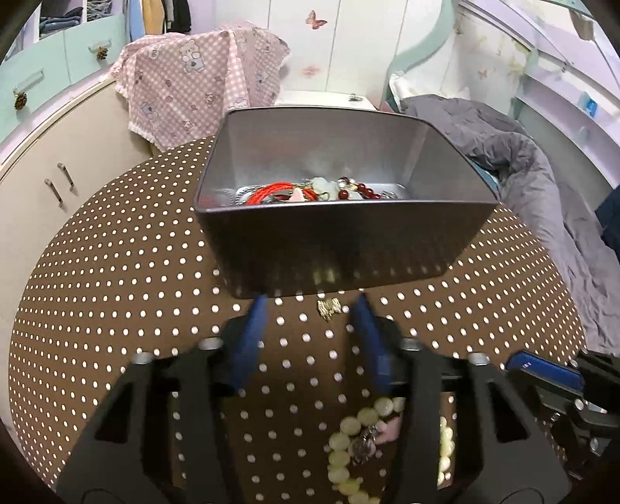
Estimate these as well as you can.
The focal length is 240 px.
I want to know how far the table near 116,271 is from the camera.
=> 12.3 centimeters.
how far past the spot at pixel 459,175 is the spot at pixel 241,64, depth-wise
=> 47.3 centimeters.
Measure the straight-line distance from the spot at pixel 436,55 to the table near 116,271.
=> 178.2 centimeters.
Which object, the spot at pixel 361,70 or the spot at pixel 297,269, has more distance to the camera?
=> The spot at pixel 361,70.
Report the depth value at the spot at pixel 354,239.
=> 9.4 centimeters.
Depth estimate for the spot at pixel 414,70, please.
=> 113.7 centimeters.
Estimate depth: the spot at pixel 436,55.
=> 103.4 centimeters.
